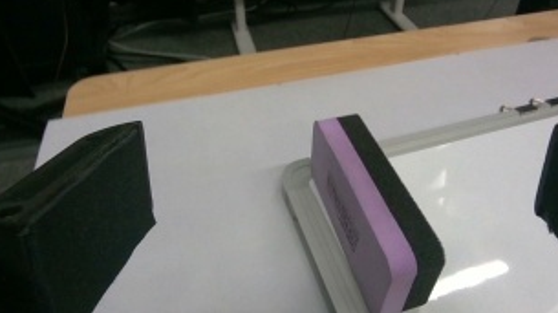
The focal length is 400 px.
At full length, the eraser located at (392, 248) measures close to 10.7 cm.
